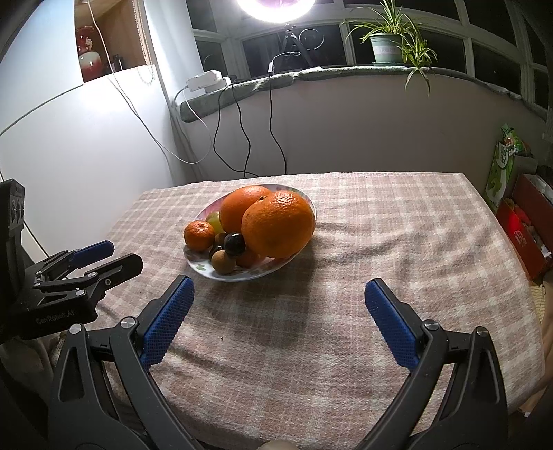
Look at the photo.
Query: Between the spot at (298, 396) and the spot at (269, 279), which is at greater depth?
[A] the spot at (298, 396) [B] the spot at (269, 279)
Result: [B]
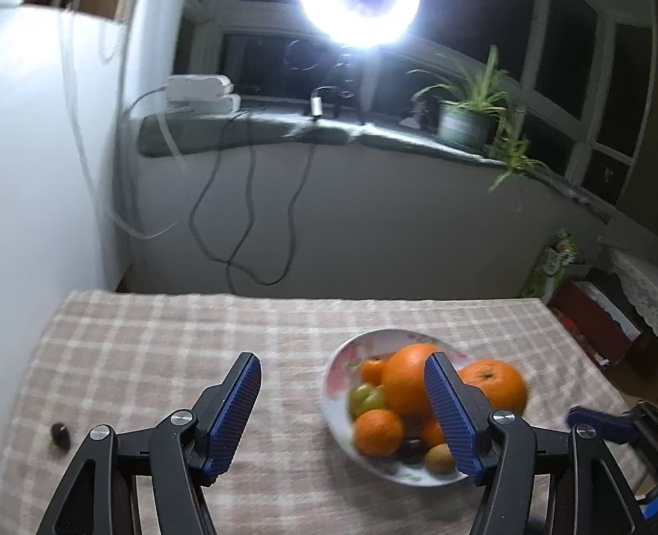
Query: Between the spot at (309, 196) and the spot at (371, 401), which is at greater depth?
[A] the spot at (309, 196) [B] the spot at (371, 401)
Result: [A]
